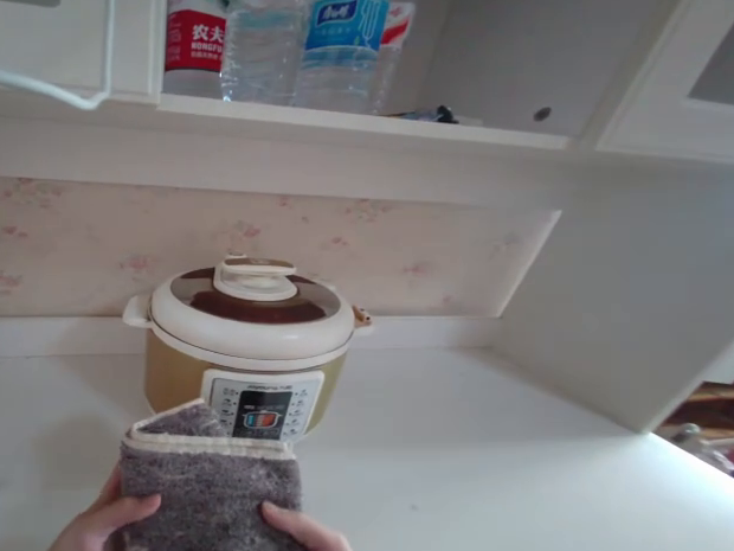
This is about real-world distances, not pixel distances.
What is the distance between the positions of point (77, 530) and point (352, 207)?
2.188 feet

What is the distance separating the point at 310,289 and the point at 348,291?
0.310 meters

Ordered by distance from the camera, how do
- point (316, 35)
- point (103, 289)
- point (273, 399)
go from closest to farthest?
1. point (316, 35)
2. point (273, 399)
3. point (103, 289)

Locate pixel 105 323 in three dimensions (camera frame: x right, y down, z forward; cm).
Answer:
(-48.3, 12.8, 59.1)

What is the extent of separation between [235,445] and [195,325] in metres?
0.152

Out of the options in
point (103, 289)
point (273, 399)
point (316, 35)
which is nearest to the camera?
point (316, 35)

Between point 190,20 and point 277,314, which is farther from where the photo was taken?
point 277,314

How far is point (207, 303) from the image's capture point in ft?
1.284

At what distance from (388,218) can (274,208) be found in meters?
0.227

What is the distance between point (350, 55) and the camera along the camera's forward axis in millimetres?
323

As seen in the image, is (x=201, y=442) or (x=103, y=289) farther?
(x=103, y=289)

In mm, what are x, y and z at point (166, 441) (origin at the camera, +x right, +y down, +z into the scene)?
(-159, 188, 274)

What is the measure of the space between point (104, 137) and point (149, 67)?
0.238 metres

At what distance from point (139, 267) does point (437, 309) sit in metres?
0.677

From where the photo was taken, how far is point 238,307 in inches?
15.62

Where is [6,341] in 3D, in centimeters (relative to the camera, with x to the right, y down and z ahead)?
(-62.3, 16.3, 48.1)

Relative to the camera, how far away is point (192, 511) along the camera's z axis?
0.870ft

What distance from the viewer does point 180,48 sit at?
26.9cm

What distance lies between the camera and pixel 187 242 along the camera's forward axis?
0.565 meters

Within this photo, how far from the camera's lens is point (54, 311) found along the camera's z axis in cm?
51.7

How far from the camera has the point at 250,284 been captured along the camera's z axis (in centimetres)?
45.8

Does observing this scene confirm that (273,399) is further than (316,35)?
Yes

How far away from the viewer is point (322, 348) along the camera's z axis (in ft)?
1.400
